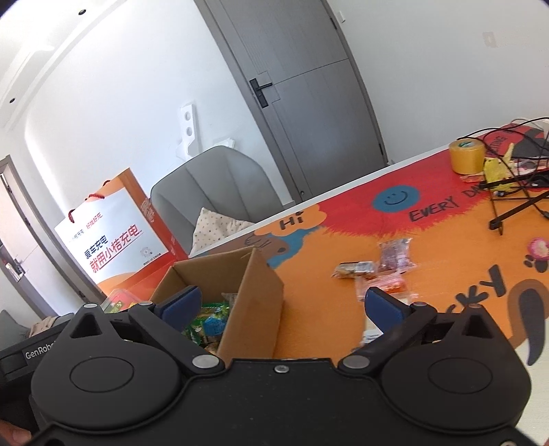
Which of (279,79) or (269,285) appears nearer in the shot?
(269,285)

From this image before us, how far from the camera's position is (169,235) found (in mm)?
552

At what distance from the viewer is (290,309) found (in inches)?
13.47

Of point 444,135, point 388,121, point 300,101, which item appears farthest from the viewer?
point 300,101

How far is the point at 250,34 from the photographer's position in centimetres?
145.0

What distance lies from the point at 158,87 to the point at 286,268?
1861 mm

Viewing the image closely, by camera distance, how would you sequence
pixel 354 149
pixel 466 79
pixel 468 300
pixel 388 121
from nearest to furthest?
1. pixel 468 300
2. pixel 466 79
3. pixel 388 121
4. pixel 354 149

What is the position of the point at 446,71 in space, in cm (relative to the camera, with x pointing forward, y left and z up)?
(73.7, -66.7, 62.6)

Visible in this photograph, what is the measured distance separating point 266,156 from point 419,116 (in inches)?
45.41

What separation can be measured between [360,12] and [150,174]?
193.6 cm

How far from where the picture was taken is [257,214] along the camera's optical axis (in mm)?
1030

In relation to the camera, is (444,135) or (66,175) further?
(66,175)

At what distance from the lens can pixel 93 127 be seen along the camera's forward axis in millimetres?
1625

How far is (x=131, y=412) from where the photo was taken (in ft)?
0.111

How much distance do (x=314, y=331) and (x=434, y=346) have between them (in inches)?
10.16

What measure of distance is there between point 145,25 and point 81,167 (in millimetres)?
1358

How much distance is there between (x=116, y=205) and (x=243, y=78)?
1.578 m

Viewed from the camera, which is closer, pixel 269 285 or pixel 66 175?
pixel 269 285

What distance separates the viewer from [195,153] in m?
1.753

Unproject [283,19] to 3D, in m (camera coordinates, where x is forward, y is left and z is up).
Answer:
(1.404, -0.014, 1.493)

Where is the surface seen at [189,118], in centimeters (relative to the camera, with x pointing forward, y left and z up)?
(167.4, 67.1, 78.4)

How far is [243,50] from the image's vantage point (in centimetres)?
150.7

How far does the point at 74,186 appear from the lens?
6.031 ft
